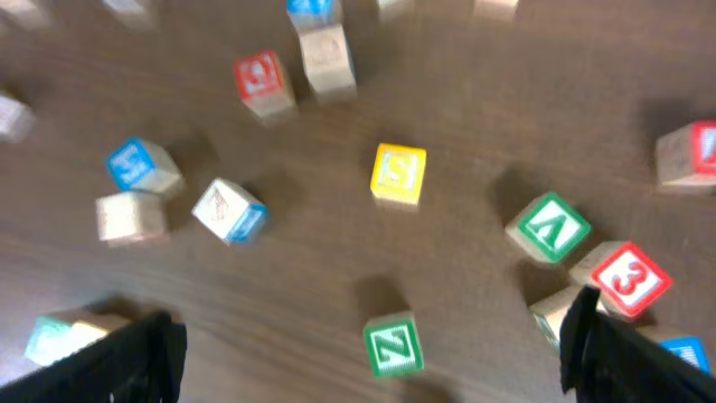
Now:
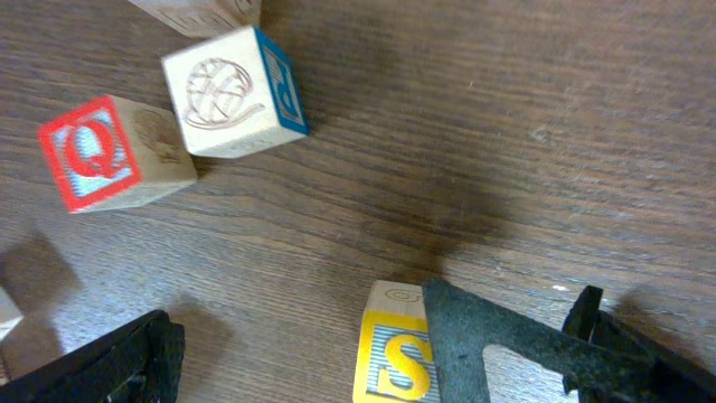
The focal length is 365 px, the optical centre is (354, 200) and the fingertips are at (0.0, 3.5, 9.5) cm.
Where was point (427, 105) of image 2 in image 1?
[415, 73]
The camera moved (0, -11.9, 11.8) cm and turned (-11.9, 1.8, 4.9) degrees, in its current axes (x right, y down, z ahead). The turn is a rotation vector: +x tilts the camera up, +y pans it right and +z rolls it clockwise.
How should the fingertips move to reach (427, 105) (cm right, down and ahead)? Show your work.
In image 1: (415, 73)
Lens distortion: small
Without the rotation = (415, 73) rotated by (11.9, -1.8, -4.9) degrees = (393, -24)
Shift in y = -24 - 105 = -129 px
Pixels from centre = -24 - 200 = -224 px
Depth = (focal length * move down - pixels from centre * move ahead) / shift = (365 * (-11.9) - (-224) * 11.8) / (-129) = (-4343.5 - (-2643.2)) / (-129) = -1700.3 / (-129) = 13.2 cm
Right of the camera = (x - centre x) * depth / focal length = (427 - 354) * 13.2 / 365 = 2.6 cm
Down from the camera = (y - centre y) * depth / focal length = (105 - 200) * 13.2 / 365 = -3.4 cm
From the fingertips = (right, down, depth) - fingertips = (2.6, -3.4, 13.2) - (0.0, 3.5, 9.5) = (2.6, -6.9, 3.7) cm
If I closed now, would that point be between the fingertips? no
